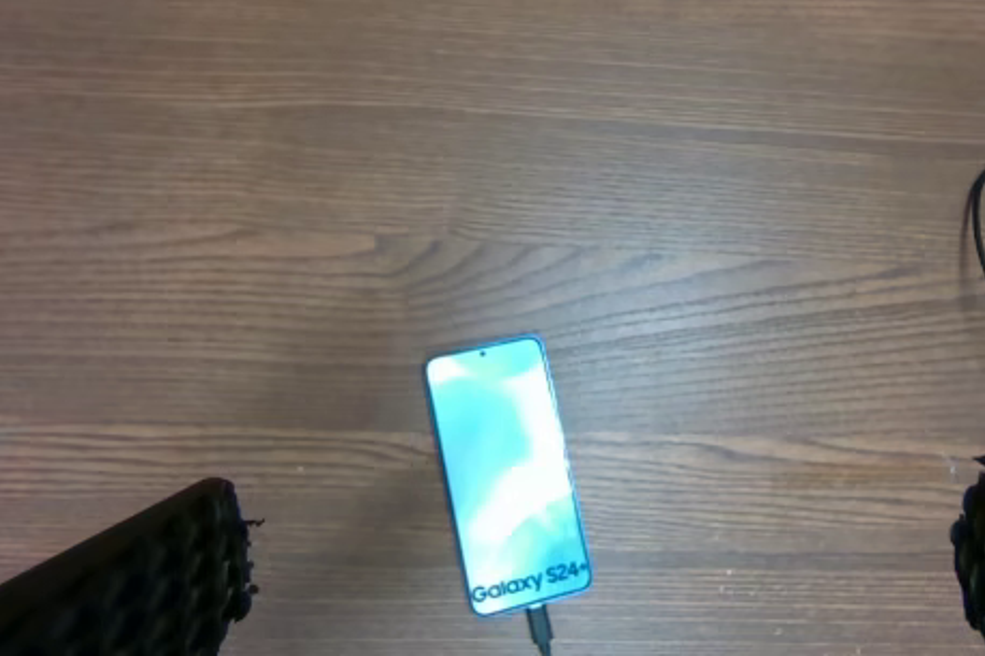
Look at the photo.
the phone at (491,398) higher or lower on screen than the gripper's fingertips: higher
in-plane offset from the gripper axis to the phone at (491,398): left by 5.6 centimetres, then down by 19.0 centimetres
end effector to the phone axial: 28.3 centimetres
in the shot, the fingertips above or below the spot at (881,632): above
